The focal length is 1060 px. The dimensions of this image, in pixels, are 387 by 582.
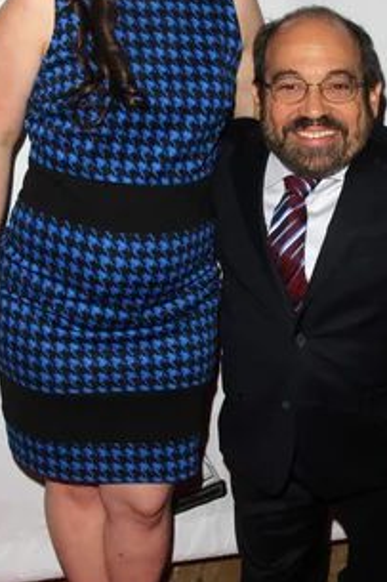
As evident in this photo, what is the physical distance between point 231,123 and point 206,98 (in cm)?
18

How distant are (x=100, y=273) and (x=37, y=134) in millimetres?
275

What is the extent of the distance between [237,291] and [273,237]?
0.43ft

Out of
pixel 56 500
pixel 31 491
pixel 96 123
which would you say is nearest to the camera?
pixel 96 123

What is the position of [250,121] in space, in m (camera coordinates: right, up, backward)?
(0.11, 0.33, -2.03)

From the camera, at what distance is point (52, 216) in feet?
6.23

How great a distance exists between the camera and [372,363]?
6.21ft

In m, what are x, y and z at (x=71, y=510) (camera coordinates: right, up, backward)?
(-0.25, -0.45, -2.17)

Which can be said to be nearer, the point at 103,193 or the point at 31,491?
the point at 103,193

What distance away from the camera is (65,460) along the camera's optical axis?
6.65 ft

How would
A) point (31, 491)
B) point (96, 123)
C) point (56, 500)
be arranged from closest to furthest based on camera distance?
1. point (96, 123)
2. point (56, 500)
3. point (31, 491)

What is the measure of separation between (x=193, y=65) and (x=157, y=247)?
0.33 m

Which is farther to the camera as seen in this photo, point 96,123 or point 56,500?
point 56,500

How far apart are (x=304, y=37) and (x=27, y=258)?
2.08ft

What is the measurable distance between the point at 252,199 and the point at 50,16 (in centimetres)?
48

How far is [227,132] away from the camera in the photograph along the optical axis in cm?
202

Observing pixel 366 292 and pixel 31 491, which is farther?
pixel 31 491

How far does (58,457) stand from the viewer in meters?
2.03

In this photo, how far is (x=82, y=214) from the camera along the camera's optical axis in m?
1.87

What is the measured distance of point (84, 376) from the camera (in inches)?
77.0

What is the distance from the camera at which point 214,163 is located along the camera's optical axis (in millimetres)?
1980

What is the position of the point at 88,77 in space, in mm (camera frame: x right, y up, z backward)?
(-178, 363, -1796)

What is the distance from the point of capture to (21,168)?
2.33 m
